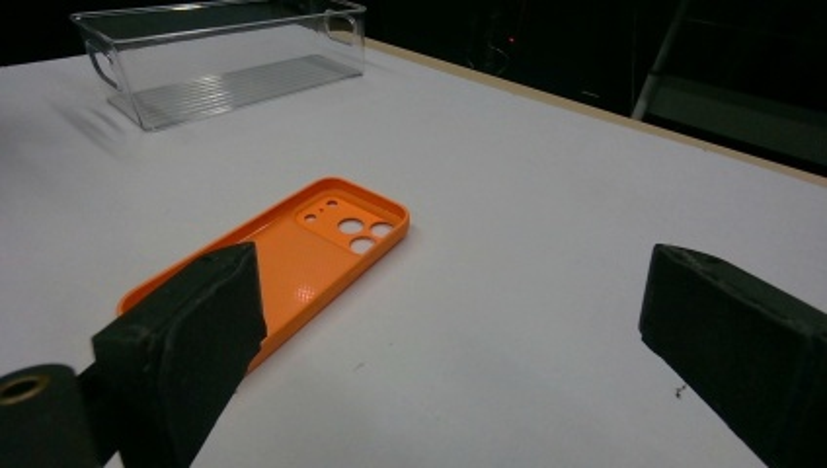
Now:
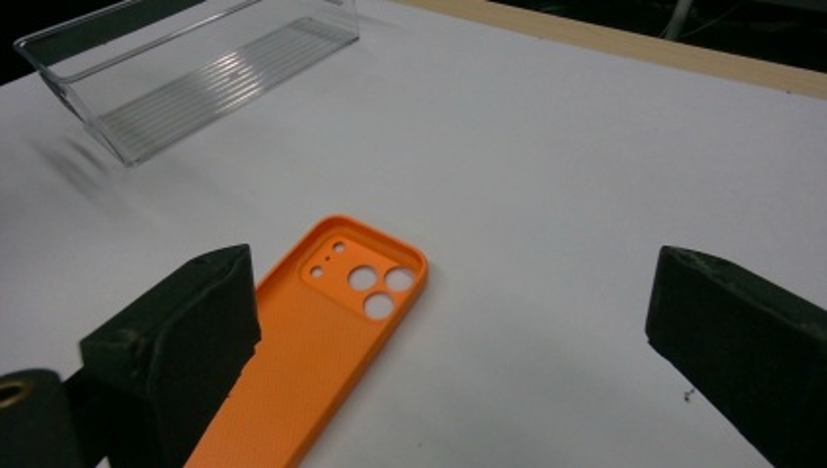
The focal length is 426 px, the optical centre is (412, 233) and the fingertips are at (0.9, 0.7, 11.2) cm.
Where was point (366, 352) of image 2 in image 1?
[349, 269]
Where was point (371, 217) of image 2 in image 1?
[362, 188]
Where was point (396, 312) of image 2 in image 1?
[376, 248]
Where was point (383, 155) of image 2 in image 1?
[376, 149]
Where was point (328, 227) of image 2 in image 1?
[324, 187]
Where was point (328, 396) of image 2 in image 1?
[311, 302]
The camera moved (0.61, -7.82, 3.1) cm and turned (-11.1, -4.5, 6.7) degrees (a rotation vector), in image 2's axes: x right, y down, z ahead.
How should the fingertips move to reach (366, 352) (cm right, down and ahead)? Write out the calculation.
In image 1: (349, 269)
Lens distortion: small
Without the rotation = (349, 269) rotated by (11.1, 4.5, -6.7) degrees = (383, 192)
Disparity in y = 192 - 352 = -160 px
Pixels from centre = 192 - 233 = -41 px
Depth = (focal length × move down - pixels from centre × move ahead) / disparity = (426 × (-7.82) - (-41) × 3.1) / (-160) = (-3331.32 - (-127.1)) / (-160) = -3204.22 / (-160) = 20.0 cm
Right of the camera = (x - centre x) × depth / focal length = (366 - 412) × 20.0 / 426 = -2.2 cm
Down from the camera = (y - centre y) × depth / focal length = (352 - 233) × 20.0 / 426 = 5.6 cm
Offset = (right, down, depth) - fingertips = (-2.2, 5.6, 20.0) - (0.9, 0.7, 11.2) = (-3.1, 4.9, 8.8) cm
Between the fingers? no
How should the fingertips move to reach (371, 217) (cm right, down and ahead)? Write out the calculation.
In image 1: (362, 188)
Lens distortion: small
Without the rotation = (362, 188) rotated by (11.1, 4.5, -6.7) degrees = (384, 107)
Disparity in y = 107 - 217 = -110 px
Pixels from centre = 107 - 233 = -126 px
Depth = (focal length × move down - pixels from centre × move ahead) / disparity = (426 × (-7.82) - (-126) × 3.1) / (-110) = (-3331.32 - (-390.6)) / (-110) = -2940.72 / (-110) = 26.7 cm
Right of the camera = (x - centre x) × depth / focal length = (371 - 412) × 26.7 / 426 = -2.6 cm
Down from the camera = (y - centre y) × depth / focal length = (217 - 233) × 26.7 / 426 = -1.0 cm
Offset = (right, down, depth) - fingertips = (-2.6, -1.0, 26.7) - (0.9, 0.7, 11.2) = (-3.5, -1.7, 15.5) cm
Between the fingers? no
